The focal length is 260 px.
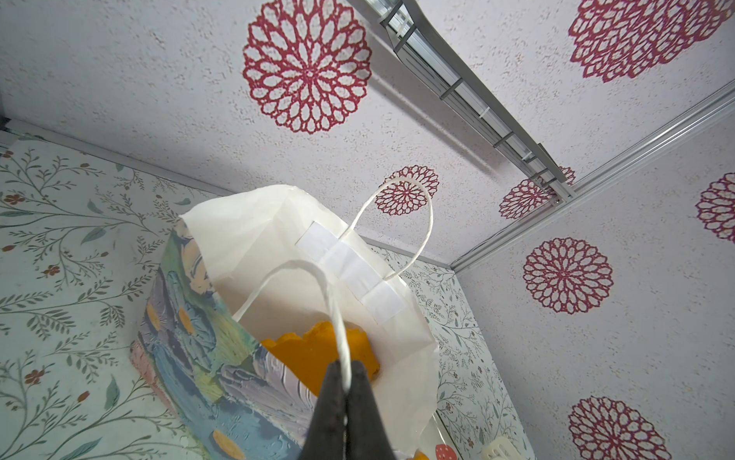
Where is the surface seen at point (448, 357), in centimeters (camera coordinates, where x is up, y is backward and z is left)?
(-31.0, -70.7, -20.6)

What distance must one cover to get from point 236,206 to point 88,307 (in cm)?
26.8

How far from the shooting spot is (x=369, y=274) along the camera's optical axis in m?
0.279

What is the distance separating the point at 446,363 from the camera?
688mm

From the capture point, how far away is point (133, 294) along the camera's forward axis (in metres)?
0.328

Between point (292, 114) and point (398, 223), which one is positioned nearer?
point (292, 114)

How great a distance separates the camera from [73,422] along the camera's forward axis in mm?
242

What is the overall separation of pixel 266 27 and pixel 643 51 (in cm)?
70.0

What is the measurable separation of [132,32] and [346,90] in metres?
0.313

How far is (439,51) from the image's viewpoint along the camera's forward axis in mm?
317

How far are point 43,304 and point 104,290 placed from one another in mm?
53

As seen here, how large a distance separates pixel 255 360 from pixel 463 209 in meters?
0.763

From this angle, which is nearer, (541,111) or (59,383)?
(59,383)

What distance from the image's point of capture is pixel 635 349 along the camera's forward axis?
691 millimetres

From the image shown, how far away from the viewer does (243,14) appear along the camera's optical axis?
34.7cm

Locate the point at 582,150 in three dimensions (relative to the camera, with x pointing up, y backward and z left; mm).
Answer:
(193, -722, -548)

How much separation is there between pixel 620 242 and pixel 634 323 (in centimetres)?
19.1

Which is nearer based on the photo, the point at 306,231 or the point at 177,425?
the point at 306,231

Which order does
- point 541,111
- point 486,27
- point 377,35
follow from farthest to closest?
point 541,111 → point 486,27 → point 377,35

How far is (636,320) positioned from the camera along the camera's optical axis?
702mm

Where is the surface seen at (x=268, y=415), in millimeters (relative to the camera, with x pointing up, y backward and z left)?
(-112, -165, 64)

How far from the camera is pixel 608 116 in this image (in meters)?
0.655

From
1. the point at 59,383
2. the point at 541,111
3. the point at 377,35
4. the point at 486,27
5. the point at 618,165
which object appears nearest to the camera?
the point at 59,383
